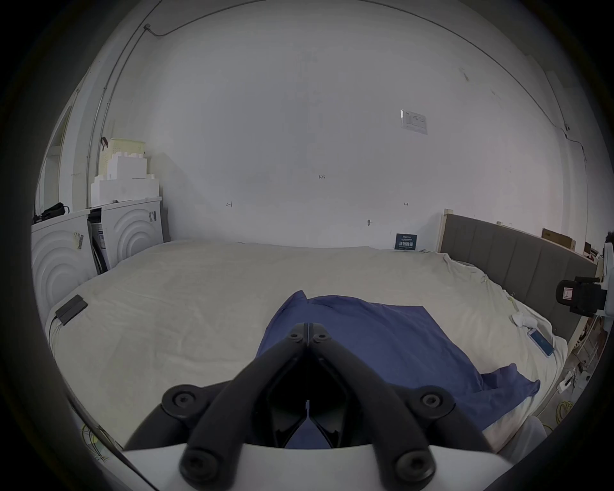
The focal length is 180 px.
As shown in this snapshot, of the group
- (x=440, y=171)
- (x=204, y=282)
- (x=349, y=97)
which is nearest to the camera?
(x=204, y=282)

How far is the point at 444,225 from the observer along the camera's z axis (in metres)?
1.080

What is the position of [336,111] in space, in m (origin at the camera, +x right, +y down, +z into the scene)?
(0.194, -0.908, 0.990)

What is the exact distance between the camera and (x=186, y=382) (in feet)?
0.757

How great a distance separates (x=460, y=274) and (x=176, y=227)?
1.985 metres

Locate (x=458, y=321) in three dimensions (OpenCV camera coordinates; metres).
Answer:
(0.477, 0.240, 0.411)

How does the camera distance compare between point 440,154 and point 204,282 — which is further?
point 440,154

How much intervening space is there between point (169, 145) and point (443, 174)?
7.236 feet

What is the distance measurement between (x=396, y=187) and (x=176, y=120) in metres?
1.834

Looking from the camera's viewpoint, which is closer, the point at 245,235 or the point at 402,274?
the point at 402,274

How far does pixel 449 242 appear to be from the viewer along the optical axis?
100.0cm

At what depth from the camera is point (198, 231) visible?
1.255 metres

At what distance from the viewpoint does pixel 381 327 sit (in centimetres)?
42.8

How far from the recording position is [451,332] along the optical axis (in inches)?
14.77

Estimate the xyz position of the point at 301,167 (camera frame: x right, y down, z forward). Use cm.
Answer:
(-4.1, -51.0, 111.2)

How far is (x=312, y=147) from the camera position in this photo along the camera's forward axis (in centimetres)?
107.1

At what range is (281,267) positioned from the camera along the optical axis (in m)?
0.805

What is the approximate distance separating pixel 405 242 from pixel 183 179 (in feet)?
5.767

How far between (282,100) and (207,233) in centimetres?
111.8

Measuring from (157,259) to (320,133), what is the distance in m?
1.236

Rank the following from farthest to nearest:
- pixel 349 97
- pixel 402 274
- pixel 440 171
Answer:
1. pixel 440 171
2. pixel 349 97
3. pixel 402 274

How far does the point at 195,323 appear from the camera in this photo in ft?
1.303

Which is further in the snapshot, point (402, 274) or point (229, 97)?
point (229, 97)
